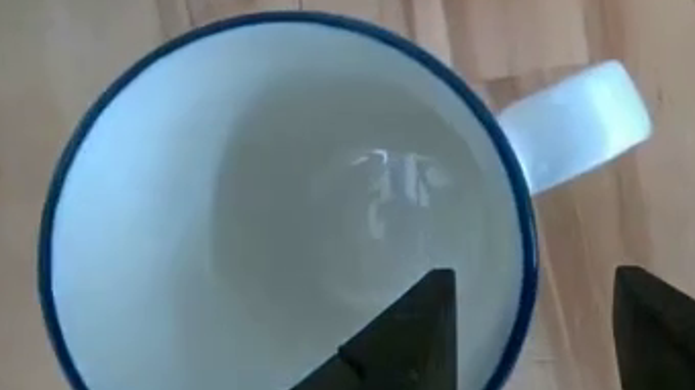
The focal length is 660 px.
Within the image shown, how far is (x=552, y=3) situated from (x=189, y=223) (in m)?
0.133

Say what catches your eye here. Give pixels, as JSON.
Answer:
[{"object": "blue-rimmed white cup", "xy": [283, 223]}]

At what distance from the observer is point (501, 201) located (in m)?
0.107

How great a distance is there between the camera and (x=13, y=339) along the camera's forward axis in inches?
9.91

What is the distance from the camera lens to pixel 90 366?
4.88 inches

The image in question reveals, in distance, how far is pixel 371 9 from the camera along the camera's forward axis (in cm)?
21.9

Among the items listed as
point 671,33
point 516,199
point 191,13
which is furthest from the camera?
point 191,13

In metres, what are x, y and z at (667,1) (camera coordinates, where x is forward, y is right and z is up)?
(0.194, 0.100, 0.062)

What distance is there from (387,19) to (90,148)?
0.393 ft

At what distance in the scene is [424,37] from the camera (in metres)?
0.214

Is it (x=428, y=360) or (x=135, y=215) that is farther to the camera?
(x=135, y=215)

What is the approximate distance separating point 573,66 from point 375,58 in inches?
4.24

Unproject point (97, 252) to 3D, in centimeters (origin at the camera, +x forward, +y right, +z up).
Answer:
(12.6, -4.2, -1.0)

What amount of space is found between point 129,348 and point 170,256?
0.019m

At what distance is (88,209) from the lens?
0.412 ft

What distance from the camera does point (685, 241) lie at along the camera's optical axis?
0.634 ft

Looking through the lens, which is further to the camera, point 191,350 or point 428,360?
point 191,350

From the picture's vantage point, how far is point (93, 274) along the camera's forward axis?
126mm
